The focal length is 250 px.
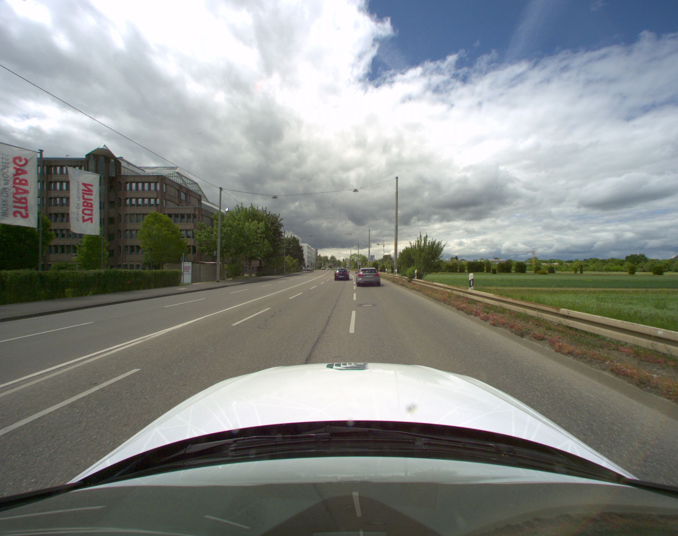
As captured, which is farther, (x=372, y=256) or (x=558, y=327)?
(x=372, y=256)

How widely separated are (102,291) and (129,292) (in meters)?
1.26

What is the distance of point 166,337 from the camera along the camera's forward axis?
5692 mm

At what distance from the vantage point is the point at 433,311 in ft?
27.0

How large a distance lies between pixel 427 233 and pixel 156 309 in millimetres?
15420

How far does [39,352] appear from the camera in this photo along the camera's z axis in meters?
4.76

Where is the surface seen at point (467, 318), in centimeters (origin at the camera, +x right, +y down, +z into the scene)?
(346, 144, 713)

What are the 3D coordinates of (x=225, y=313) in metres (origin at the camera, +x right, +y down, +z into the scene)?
(-3.93, 1.56, 8.44)

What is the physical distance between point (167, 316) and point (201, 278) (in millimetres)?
24910

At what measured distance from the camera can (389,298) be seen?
11849 mm

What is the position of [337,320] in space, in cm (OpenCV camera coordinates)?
(-17, 152, 725)

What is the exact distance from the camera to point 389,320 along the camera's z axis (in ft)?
23.1

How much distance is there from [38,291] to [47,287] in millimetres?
655

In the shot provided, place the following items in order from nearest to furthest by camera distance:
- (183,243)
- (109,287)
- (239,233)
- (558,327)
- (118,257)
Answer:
(558,327)
(109,287)
(183,243)
(239,233)
(118,257)

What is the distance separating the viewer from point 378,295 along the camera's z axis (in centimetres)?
1337

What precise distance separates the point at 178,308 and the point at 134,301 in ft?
16.3

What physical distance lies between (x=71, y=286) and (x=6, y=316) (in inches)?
236

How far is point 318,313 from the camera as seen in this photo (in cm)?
829

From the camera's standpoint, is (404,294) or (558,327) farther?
(404,294)

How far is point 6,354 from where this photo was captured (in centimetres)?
468

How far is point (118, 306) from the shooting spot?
11.1 metres

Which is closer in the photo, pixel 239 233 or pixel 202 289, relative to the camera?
pixel 202 289

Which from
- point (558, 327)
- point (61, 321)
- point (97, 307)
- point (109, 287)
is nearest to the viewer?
point (558, 327)
